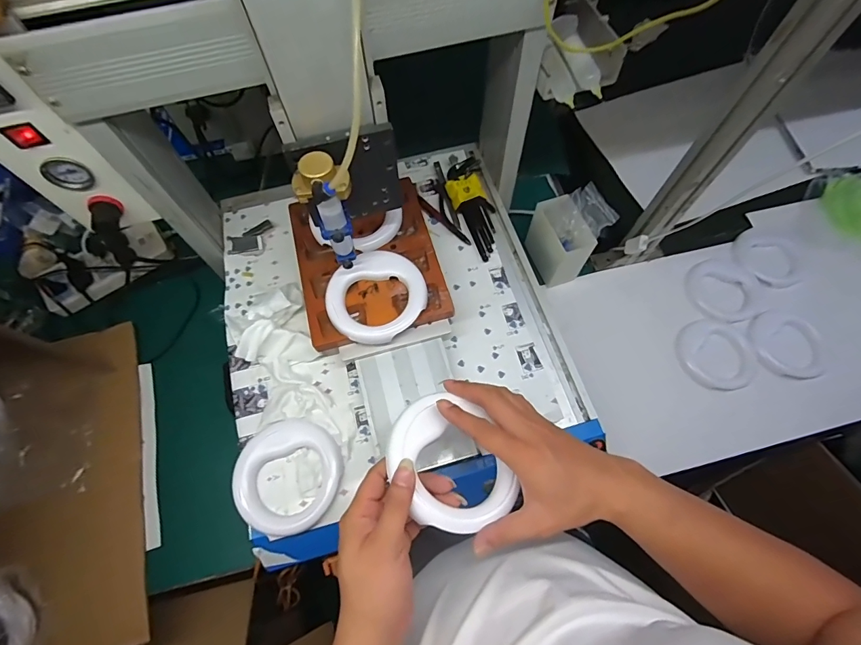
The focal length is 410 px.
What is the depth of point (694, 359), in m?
0.73
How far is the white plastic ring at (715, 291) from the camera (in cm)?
77.5
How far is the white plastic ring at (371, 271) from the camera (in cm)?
54.6
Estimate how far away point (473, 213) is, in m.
0.64
